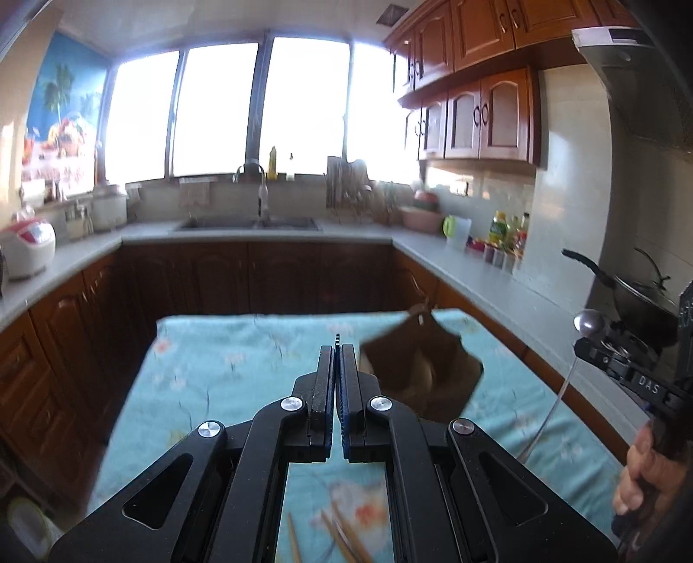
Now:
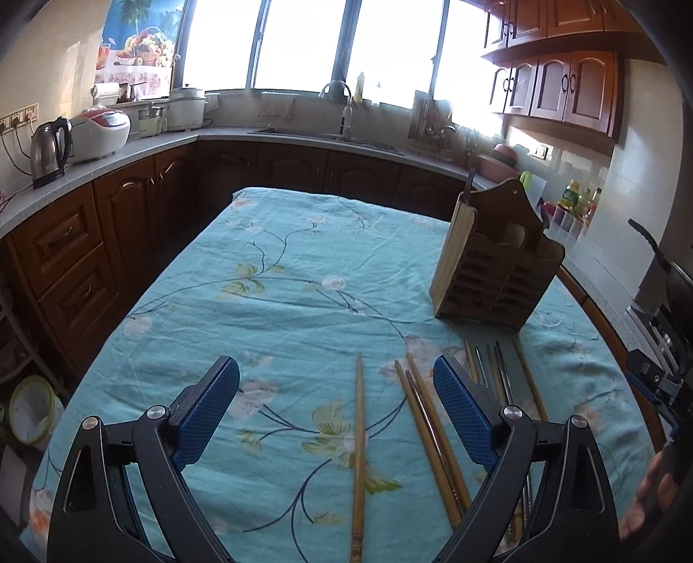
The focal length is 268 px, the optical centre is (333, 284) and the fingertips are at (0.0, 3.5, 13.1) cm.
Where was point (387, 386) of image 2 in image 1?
[317, 537]
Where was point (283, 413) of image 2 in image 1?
out of view
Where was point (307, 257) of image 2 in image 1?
[230, 412]
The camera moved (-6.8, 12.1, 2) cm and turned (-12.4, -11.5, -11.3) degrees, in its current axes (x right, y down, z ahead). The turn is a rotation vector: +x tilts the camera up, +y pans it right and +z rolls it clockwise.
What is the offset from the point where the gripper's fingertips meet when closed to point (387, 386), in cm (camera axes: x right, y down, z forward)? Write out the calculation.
In image 1: (317, 537)
Lens distortion: too large to triangulate
Depth by eye ~ 22.0 cm
Right of the camera ~ 4.8 cm
Down from the camera ~ 9.0 cm
From the fingertips = (right, down, depth) - fingertips = (4.8, 9.0, 22.0) - (0.0, 3.5, 13.1) = (4.8, 5.5, 8.9) cm
Would the fingertips close on that exact spot? no
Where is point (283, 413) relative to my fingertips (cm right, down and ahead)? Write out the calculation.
In image 1: out of view, so can't triangulate
Depth by eye ~ 18.5 cm
Right of the camera ~ -3.8 cm
Down from the camera ~ 9.9 cm
From the fingertips = (right, down, depth) - fingertips = (-3.8, 9.9, 18.5) - (0.0, 3.5, 13.1) = (-3.8, 6.4, 5.4) cm
Would the fingertips close on that exact spot? no
